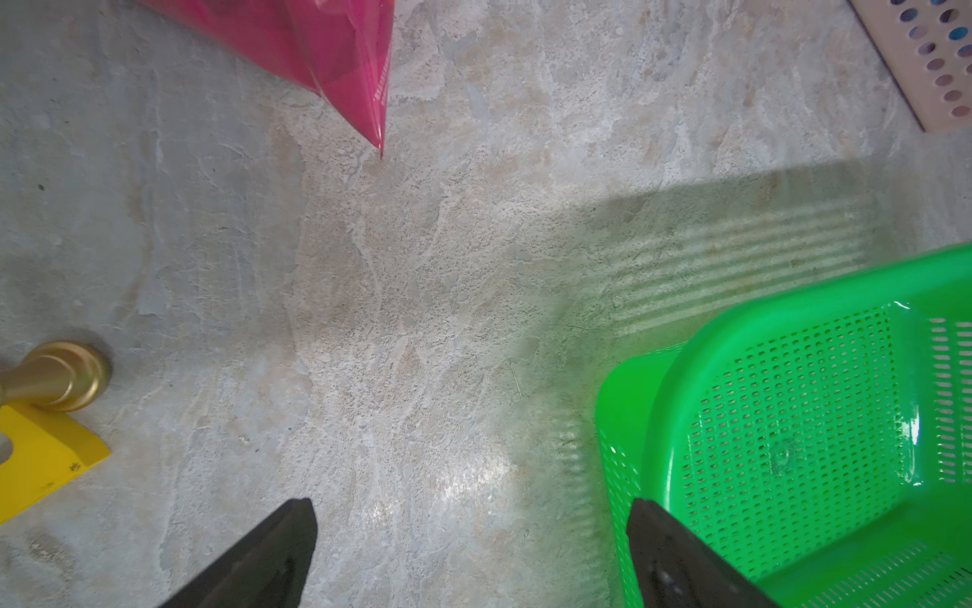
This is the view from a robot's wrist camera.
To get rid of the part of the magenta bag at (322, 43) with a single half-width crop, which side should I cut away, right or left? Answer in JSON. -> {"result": "left"}
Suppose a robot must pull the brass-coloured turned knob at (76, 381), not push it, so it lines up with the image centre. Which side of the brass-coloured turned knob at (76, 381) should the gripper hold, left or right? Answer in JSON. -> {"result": "right"}
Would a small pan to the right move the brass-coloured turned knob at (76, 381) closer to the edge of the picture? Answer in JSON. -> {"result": "yes"}
